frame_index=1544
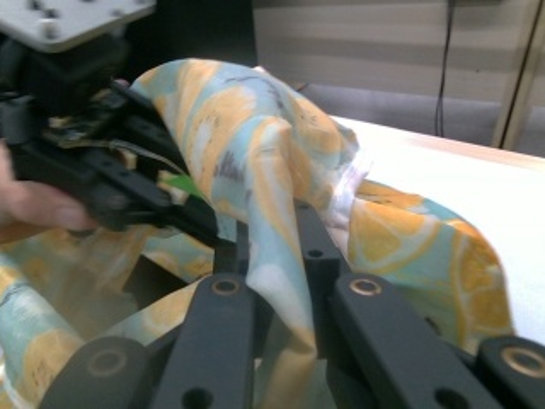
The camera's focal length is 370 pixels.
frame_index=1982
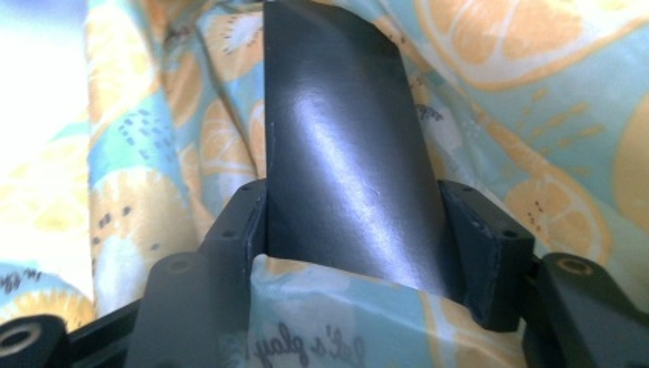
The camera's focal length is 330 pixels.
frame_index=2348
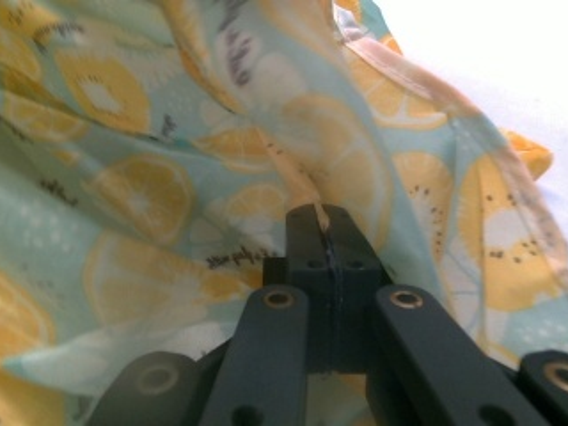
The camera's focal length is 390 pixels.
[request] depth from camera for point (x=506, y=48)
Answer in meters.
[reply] About 0.252 m
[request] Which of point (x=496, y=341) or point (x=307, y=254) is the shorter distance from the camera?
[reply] Point (x=307, y=254)
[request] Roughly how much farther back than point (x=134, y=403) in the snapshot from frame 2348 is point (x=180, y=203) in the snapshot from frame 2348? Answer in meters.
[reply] About 0.106 m
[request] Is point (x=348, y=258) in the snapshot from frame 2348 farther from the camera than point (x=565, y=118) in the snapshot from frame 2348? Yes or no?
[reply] No
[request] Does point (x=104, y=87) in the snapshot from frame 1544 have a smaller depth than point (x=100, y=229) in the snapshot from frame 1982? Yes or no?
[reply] No
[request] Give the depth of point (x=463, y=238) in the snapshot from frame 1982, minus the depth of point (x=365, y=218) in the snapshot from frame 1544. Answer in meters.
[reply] -0.052 m
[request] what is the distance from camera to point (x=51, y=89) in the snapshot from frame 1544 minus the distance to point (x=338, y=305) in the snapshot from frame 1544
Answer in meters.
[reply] About 0.079 m
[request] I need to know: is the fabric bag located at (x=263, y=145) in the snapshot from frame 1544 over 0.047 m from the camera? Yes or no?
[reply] Yes
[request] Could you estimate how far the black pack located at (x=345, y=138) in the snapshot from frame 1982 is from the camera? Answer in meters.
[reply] About 0.093 m
